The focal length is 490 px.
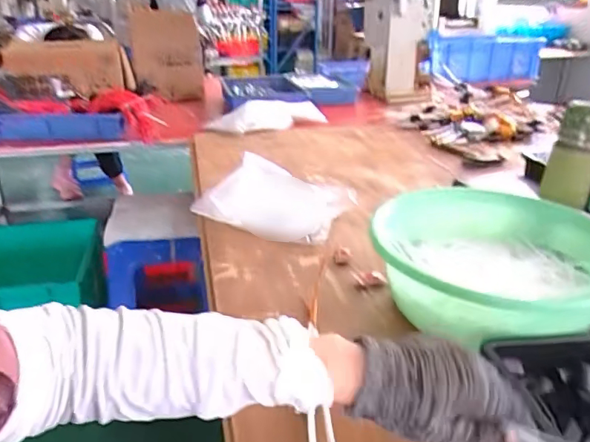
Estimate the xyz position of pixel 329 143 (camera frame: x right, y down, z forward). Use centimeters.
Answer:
(9.8, -22.5, 142.7)

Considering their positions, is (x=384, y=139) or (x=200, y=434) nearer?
(x=200, y=434)

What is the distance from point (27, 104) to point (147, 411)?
143.9cm

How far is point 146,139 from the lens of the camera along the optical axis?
140.4 centimetres

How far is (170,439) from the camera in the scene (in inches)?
49.14

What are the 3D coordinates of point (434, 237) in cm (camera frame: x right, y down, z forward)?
(21.0, 2.5, 75.8)

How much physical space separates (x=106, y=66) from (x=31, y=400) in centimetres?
167.0

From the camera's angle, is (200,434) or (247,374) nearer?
(247,374)

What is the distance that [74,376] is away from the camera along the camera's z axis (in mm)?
332

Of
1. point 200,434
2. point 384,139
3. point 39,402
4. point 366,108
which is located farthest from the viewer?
point 366,108

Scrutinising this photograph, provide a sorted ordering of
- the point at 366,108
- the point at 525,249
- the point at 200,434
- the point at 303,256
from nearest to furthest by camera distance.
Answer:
the point at 525,249
the point at 303,256
the point at 200,434
the point at 366,108

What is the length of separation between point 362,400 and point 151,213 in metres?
1.142

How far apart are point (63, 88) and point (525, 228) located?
4.863ft

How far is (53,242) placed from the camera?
1.593 metres

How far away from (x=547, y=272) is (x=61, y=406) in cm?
57.3

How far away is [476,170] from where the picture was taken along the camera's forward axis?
1235 mm

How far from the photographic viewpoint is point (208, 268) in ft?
2.539

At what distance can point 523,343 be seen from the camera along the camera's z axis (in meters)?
0.537

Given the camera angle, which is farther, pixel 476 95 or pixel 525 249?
pixel 476 95

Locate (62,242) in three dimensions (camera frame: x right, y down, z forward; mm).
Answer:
(-758, 71, 1592)

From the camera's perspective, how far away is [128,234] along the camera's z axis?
1.246 metres

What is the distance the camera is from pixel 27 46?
2.005 m

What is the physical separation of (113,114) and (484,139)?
1.070 meters
